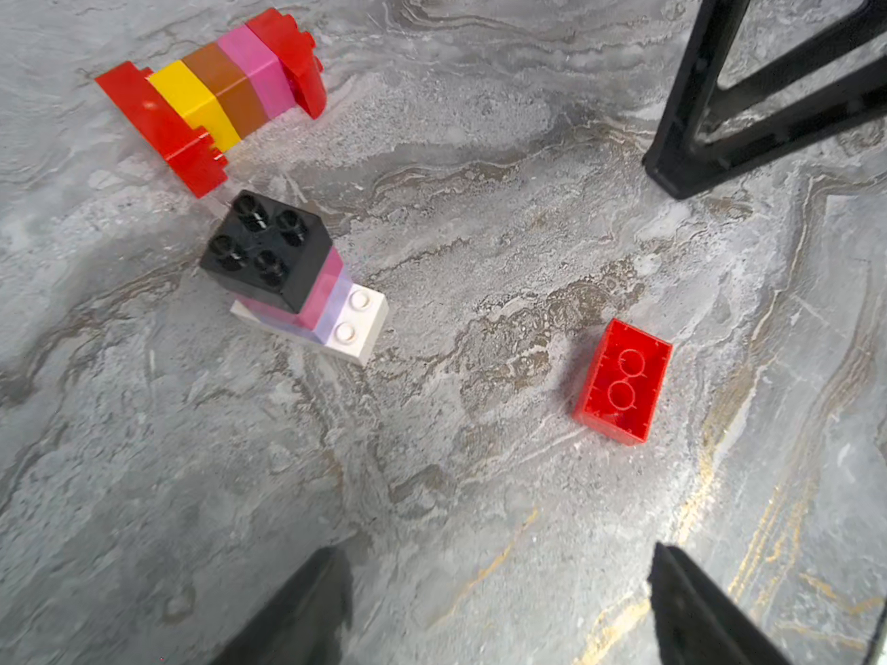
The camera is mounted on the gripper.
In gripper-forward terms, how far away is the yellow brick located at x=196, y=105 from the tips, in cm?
18.6 centimeters in the pointing direction.
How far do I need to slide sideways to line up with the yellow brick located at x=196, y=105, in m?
About 0.152 meters to the left.
